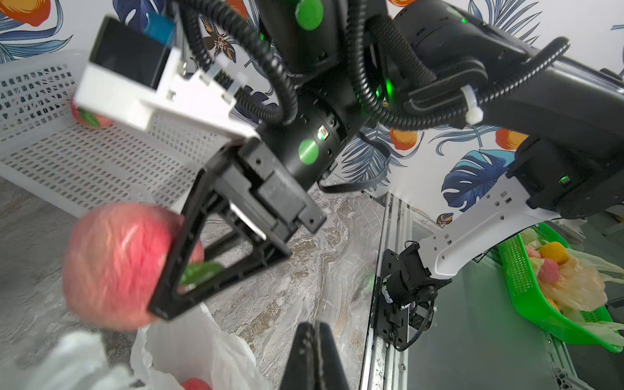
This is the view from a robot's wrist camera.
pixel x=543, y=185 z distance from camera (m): 0.296
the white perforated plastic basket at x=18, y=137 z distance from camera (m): 0.436
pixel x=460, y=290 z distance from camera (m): 0.659
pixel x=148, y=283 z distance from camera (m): 0.157
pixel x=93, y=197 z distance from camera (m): 0.437
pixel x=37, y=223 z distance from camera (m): 0.385
